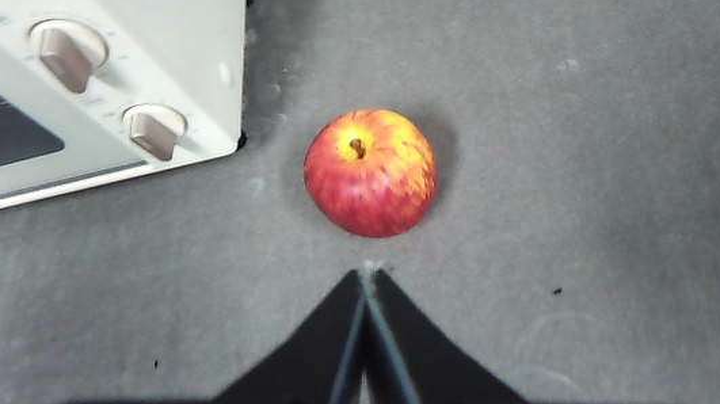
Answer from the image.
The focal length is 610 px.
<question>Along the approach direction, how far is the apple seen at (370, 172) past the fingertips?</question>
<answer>19.6 centimeters.</answer>
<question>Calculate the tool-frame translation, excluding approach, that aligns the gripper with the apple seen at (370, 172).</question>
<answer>Right 0.2 centimeters and down 5.2 centimeters.</answer>
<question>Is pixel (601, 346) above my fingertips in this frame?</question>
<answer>No.</answer>
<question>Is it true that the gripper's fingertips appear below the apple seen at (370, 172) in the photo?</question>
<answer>Yes.</answer>
